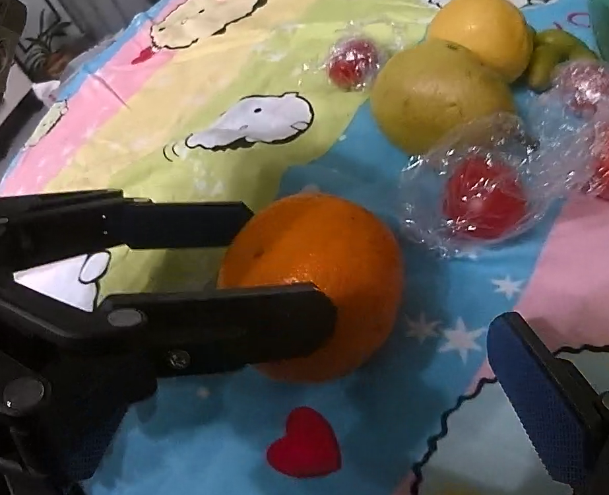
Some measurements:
Q1. distance from camera to the small green fruit @ <549, 57> (mm)? Answer in JSON.
A1. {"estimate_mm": 165}

Q2. What depth would a depth sensor at the camera report for the spot at <600, 84> (mm)? Answer in JSON.
A2. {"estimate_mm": 137}

Q3. What's the length of the vector from the spot at <99, 14> to the small green fruit @ <549, 57> (mm)? Answer in JSON.
A3. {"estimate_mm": 2264}

Q4. How far are the spot at <600, 84> and the spot at <352, 83> from each other (mm)? Answer in JSON.
A4. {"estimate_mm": 136}

Q5. What depth would a depth sensor at the camera report for the spot at <355, 117> (mm)? Answer in JSON.
A5. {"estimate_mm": 212}

Q6. how far the spot at <403, 156> from the spot at <355, 117>
Answer in mm. Answer in JSON.
A6. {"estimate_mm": 44}

Q7. What's the depth to the spot at <403, 156> (mm)? Answer in JSON.
A7. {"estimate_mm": 184}

Q8. farther from camera: the spot at <331, 55> than the spot at <315, 338>? Answer in JSON.
A8. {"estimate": true}

